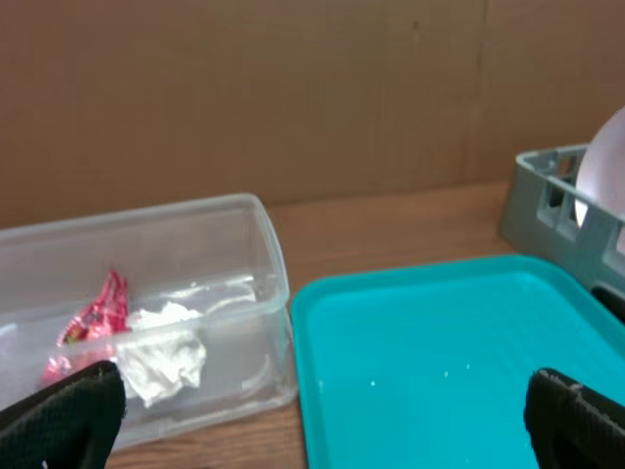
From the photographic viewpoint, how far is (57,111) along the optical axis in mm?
570

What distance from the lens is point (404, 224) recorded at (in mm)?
590

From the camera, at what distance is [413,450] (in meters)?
0.31

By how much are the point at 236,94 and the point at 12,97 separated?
0.28m

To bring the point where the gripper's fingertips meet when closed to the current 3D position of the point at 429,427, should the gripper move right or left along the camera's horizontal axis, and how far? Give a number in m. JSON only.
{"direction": "right", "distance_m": 0.087}

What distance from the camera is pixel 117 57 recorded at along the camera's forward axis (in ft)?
1.78

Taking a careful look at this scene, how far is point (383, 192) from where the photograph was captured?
2.231 ft

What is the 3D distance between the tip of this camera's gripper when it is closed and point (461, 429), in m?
0.27

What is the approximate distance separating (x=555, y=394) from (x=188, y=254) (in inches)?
16.32

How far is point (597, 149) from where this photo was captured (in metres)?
0.43

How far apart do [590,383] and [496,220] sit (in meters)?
0.28

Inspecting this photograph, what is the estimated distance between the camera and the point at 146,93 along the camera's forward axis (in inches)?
22.34

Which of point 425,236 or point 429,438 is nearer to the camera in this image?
point 429,438

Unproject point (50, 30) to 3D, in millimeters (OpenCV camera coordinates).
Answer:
(-318, -247, 520)

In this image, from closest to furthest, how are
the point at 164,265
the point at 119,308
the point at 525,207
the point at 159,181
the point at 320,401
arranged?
the point at 320,401 → the point at 119,308 → the point at 164,265 → the point at 525,207 → the point at 159,181

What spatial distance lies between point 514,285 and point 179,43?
499 mm

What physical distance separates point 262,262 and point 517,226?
0.33 metres

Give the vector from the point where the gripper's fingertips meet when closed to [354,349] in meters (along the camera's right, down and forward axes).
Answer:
(0.037, 0.073, 0.298)

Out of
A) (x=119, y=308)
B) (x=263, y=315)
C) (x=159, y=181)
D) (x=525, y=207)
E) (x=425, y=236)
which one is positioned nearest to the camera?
(x=263, y=315)

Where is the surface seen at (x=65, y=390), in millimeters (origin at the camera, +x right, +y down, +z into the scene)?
(-45, 28, 77)

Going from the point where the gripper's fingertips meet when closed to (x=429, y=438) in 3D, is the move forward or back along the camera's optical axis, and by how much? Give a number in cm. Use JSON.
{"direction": "forward", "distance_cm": 21.8}

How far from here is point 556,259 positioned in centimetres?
46.4

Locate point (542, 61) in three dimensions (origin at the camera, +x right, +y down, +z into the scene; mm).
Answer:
(334, -250, 598)

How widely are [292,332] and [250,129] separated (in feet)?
1.06

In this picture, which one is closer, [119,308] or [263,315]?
[263,315]

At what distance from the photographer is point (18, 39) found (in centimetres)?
52.2

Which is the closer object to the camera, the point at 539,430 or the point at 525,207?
the point at 539,430
